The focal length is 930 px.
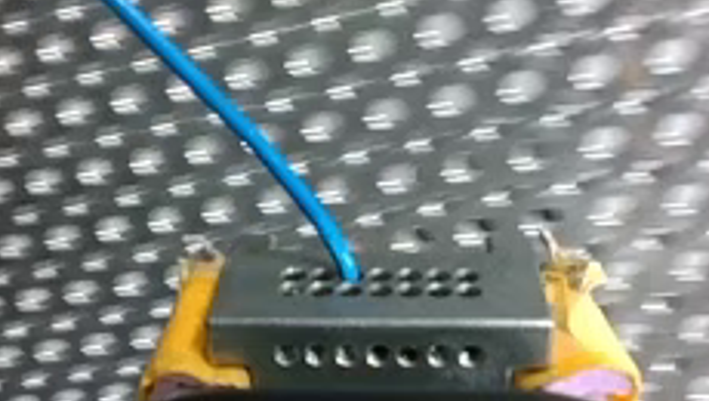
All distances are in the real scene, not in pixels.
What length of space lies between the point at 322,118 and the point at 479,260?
0.167 meters

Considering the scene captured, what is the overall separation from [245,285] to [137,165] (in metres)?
0.194

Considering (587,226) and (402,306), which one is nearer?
(402,306)

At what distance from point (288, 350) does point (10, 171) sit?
0.771 ft

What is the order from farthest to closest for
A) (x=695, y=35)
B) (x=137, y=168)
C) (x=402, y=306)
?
1. (x=137, y=168)
2. (x=695, y=35)
3. (x=402, y=306)

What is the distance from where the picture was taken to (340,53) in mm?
273

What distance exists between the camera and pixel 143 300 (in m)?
0.318

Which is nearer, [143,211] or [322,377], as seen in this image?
[322,377]

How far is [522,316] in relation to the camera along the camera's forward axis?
10.9 cm

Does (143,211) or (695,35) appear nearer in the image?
(695,35)

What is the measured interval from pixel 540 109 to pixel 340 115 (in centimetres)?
5.9

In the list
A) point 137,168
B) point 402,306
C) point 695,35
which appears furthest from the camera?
point 137,168

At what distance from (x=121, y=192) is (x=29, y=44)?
5.4 centimetres

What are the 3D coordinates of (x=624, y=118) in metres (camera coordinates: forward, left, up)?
(0.256, -0.075, 0.023)

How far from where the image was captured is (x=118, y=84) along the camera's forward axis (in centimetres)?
29.7

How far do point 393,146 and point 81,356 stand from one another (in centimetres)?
14.2

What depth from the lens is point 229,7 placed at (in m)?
0.280

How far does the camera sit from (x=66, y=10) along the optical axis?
0.965 ft

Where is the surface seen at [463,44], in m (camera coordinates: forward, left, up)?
(0.262, -0.031, 0.044)

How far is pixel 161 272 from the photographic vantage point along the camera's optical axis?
1.026 ft

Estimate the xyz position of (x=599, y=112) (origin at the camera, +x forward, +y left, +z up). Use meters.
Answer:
(0.257, -0.068, 0.024)

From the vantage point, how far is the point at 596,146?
26.0 centimetres

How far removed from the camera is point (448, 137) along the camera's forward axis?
0.889 ft
